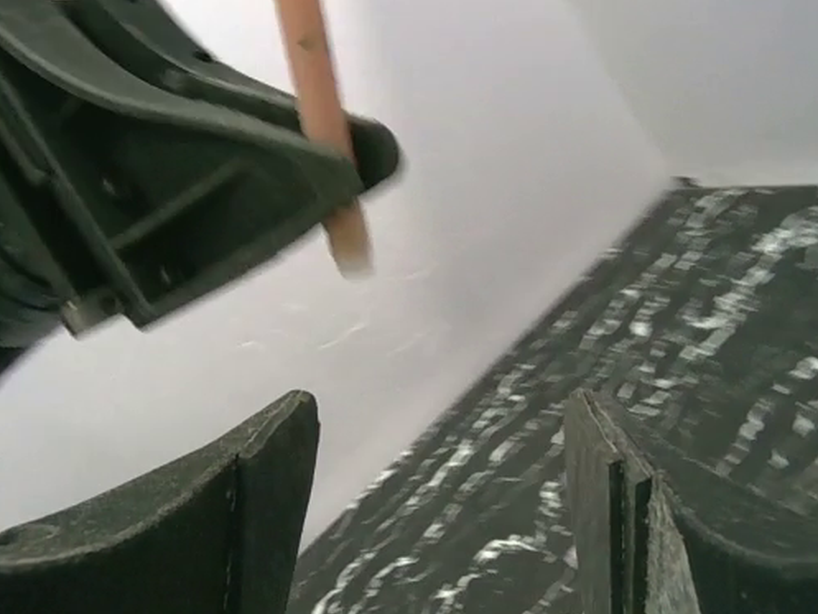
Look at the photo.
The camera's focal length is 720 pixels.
Straight-line distance, gripper fingertips to the orange pen, in cm? Reply in plain English. The straight-line distance between the gripper tips and the orange pen is 9.0 centimeters.
